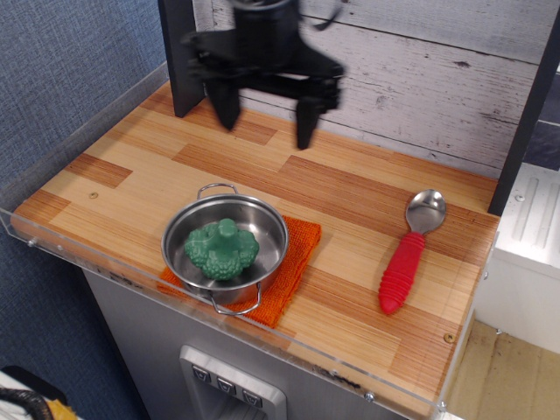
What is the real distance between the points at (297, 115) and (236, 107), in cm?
6.3
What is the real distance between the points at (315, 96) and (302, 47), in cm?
3.3
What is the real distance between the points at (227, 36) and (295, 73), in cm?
5.6
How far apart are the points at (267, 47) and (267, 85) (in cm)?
3.6
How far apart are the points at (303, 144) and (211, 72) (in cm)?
7.8
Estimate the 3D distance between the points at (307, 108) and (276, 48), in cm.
4.4
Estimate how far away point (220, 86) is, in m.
0.35
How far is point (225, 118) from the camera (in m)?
0.37
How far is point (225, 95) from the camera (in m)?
0.36
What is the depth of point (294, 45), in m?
0.34
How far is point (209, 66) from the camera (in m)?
0.35
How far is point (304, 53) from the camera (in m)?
0.33
